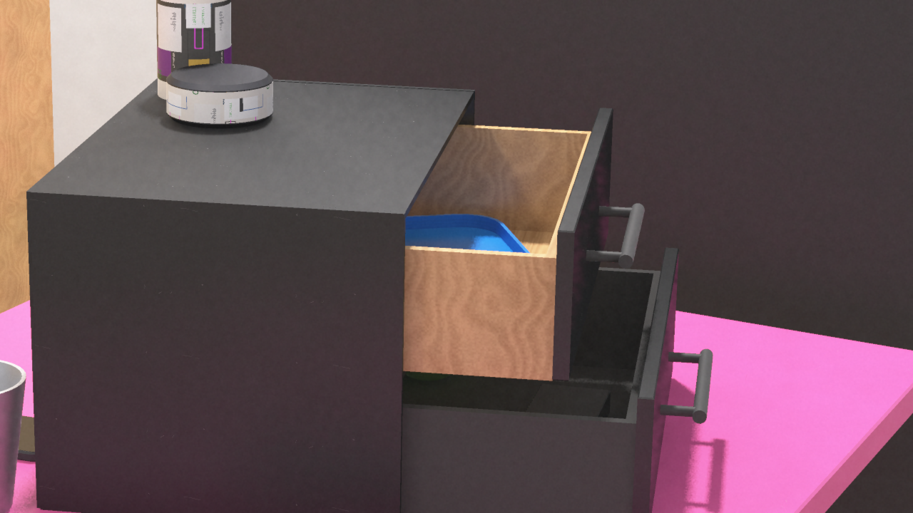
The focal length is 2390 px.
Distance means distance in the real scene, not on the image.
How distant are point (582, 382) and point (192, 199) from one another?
0.474 meters

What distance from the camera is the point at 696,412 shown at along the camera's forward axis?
1.801 meters

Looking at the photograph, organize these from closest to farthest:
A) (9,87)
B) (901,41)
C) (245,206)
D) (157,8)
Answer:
(245,206) < (157,8) < (901,41) < (9,87)

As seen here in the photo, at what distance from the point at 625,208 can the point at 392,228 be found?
0.971 ft

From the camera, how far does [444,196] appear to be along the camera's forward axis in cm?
203.5

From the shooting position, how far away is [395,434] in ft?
5.603

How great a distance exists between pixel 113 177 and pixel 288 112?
236 millimetres

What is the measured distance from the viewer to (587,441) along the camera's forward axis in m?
1.700

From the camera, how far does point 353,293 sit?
1.681 meters

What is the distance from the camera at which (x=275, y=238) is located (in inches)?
66.01

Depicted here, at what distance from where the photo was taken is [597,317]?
204.8 cm

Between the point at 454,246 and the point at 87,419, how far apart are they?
380 millimetres

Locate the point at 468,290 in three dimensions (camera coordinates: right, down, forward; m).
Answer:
(0.008, 0.024, 1.679)

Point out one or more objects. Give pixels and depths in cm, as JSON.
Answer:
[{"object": "can", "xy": [220, 95], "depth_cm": 186.7}]

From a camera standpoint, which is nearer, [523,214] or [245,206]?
[245,206]

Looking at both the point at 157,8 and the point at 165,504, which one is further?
the point at 157,8

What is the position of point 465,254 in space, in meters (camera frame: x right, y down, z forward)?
(0.006, -0.001, 1.672)

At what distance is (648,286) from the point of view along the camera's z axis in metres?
2.034
